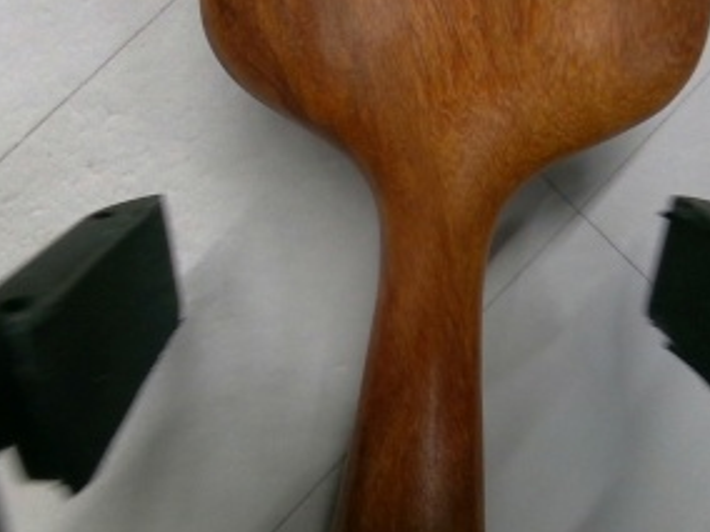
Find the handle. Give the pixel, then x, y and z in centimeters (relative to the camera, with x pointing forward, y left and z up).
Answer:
[418,398], at (8.5, -1.0, -2.1)

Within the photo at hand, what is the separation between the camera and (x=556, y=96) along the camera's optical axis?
0.071 metres

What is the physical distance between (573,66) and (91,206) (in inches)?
3.75

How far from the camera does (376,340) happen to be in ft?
0.292

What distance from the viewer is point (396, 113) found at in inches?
2.87

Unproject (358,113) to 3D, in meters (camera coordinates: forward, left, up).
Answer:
(0.080, -0.001, 0.022)

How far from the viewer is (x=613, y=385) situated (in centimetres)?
11.0

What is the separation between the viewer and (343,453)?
0.111m

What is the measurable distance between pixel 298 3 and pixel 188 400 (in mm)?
77

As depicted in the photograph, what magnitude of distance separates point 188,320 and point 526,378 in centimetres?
7.1

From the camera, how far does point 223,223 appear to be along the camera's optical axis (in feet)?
0.373

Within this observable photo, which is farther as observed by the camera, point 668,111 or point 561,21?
point 668,111

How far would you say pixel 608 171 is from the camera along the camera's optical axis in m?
0.113

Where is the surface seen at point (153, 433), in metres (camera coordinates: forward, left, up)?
(0.111, 0.041, -0.034)

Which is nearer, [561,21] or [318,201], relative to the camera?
[561,21]

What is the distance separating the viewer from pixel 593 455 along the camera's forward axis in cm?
10.9

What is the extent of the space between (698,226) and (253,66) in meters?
0.069

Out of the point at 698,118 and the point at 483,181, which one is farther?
the point at 698,118
